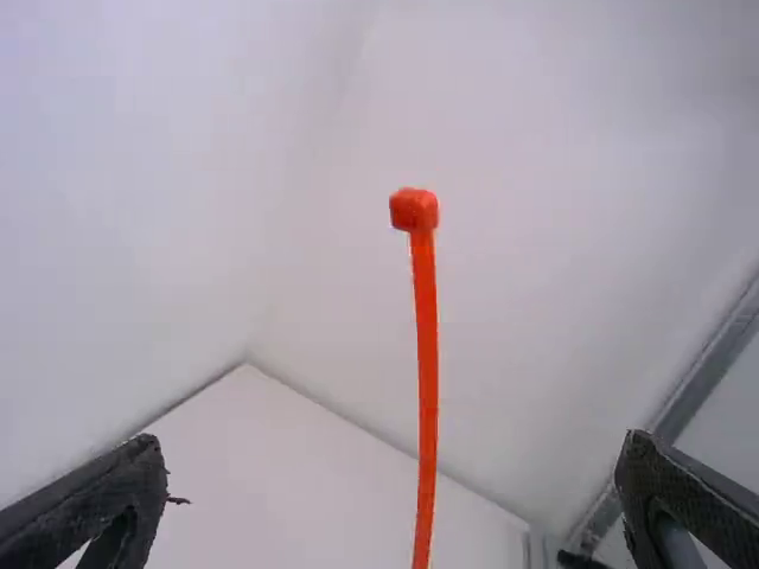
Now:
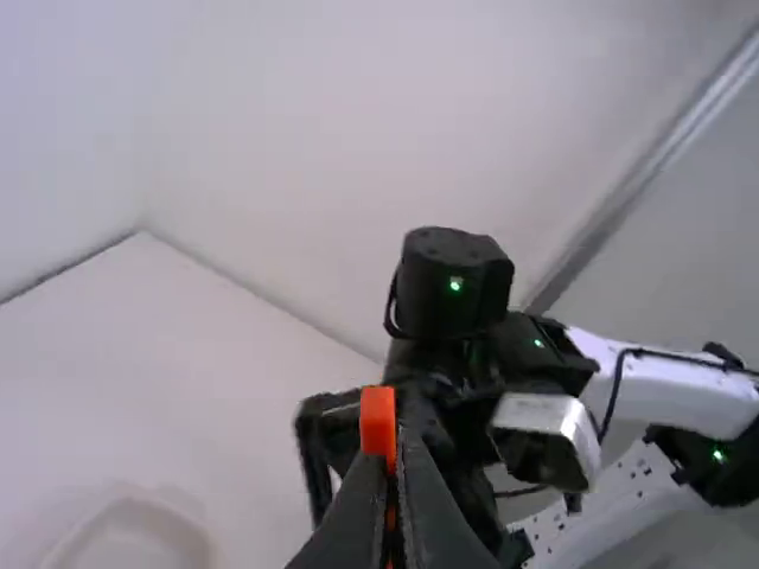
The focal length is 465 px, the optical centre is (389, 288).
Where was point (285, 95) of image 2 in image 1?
[371, 228]
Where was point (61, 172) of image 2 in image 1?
[173, 320]
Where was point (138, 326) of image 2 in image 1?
[234, 464]
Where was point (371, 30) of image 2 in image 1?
[449, 161]
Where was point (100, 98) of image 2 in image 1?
[207, 253]
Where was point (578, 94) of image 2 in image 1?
[674, 193]
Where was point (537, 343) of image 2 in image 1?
moved
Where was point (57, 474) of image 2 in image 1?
out of view
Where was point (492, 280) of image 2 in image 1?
moved
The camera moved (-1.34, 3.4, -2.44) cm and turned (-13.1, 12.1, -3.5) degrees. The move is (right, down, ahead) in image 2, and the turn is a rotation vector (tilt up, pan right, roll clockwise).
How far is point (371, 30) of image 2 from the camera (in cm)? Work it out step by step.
In image 1: (449, 161)
Lens distortion: small
Corrected for the turn = (449, 161) rotated by (13.1, -12.1, 3.5) degrees = (363, 39)
Shift in y = 39 - 30 = 9 px, too small to triangulate
Depth by eye: about 80.4 cm
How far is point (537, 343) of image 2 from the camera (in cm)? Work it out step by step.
In image 1: it moved, so can't triangulate
Depth by eye: about 33.8 cm
